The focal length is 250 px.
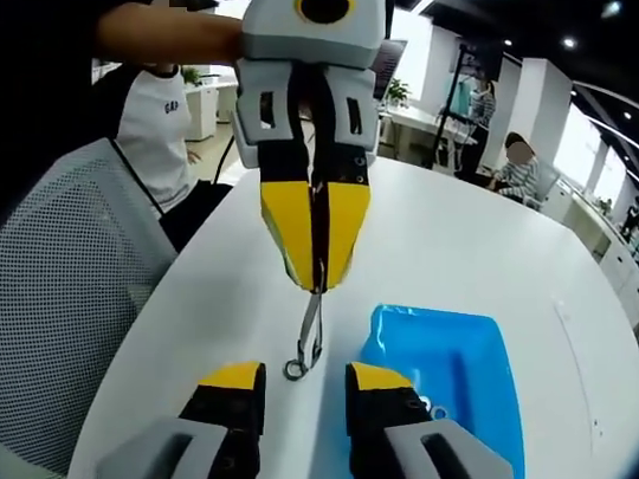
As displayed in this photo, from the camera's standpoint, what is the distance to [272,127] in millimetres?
110

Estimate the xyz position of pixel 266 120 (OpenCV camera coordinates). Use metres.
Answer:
(-0.025, -0.059, 0.111)

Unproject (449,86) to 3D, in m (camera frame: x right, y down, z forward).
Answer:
(0.956, -1.126, 1.403)

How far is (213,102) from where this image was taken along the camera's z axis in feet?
9.348

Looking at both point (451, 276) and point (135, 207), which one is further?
point (451, 276)

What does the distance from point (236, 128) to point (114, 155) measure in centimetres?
18.0

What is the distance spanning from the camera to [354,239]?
0.109 m

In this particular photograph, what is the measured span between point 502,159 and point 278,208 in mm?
4615

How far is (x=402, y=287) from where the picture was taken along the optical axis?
0.267 metres

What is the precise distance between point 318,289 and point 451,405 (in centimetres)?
17.2

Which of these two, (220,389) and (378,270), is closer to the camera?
(220,389)

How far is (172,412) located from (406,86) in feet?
11.151

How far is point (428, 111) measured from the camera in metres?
3.338

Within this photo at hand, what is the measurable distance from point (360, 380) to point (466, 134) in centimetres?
225.4

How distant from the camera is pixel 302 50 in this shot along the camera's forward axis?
0.360 feet

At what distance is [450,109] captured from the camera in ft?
4.715

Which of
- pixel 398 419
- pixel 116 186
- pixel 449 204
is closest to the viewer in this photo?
pixel 398 419

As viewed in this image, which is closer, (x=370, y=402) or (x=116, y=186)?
(x=370, y=402)

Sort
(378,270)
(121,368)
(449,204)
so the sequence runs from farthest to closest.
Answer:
(449,204)
(378,270)
(121,368)

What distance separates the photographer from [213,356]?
17.2 cm

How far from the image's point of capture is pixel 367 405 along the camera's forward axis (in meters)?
0.072

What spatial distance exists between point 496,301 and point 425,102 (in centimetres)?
411.1

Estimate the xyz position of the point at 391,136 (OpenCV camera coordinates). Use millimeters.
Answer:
(968, -1390, 3075)
